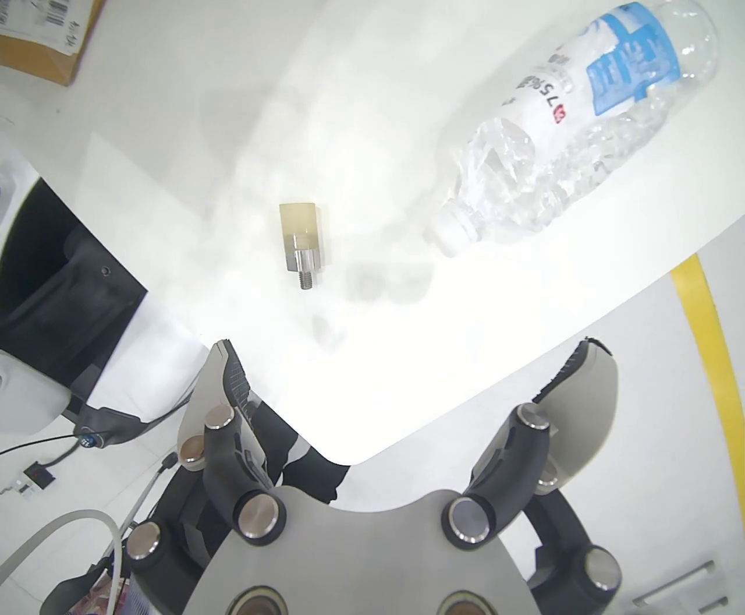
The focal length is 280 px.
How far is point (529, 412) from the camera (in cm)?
8.0
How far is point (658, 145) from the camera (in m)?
0.182
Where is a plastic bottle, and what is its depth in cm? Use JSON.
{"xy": [609, 88], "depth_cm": 13.0}
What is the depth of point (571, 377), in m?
0.084
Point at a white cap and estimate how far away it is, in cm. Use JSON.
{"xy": [451, 231], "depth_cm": 17.2}
